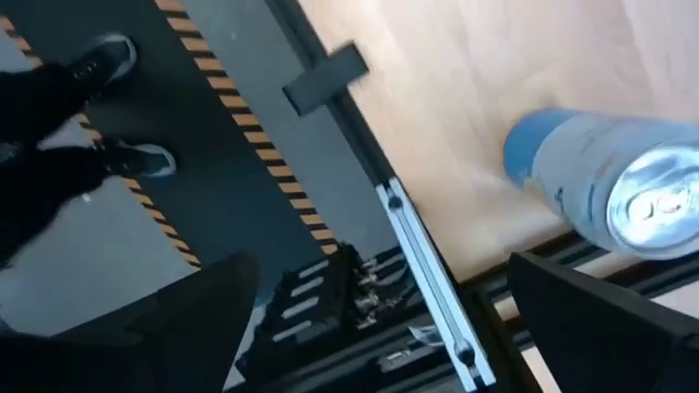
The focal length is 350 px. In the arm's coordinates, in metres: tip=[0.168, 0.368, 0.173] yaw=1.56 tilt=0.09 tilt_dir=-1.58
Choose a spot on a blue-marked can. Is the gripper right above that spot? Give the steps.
Blue-marked can: pixel (607, 165)
Spot straight below the gripper: (386, 143)
Offset right in the picture ~ 0.098 m
Offset up in the picture ~ 0.015 m, ignoring height (the point only appears below the landing spot because of the viewpoint)
Picture right, in the arm's axes = (cos(yaw), sin(yaw)) = (cos(1.56), sin(1.56)) = (0.011, 1.000)
Picture up, in the arm's axes = (-sin(yaw), cos(yaw)) = (-1.000, 0.011)
Move = offset right * picture right + offset up * picture up = 0.098 * (0.011, 1.000) + 0.015 * (-1.000, 0.011) = (-0.014, 0.098) m
Goal = tip + move = (0.168, 0.368) + (-0.014, 0.098) = (0.154, 0.466) m
Distance to move = sqrt((-0.014)**2 + 0.098**2) = 0.099 m
Lined up (within 0.02 m)? 0.099 >= 0.02, so no
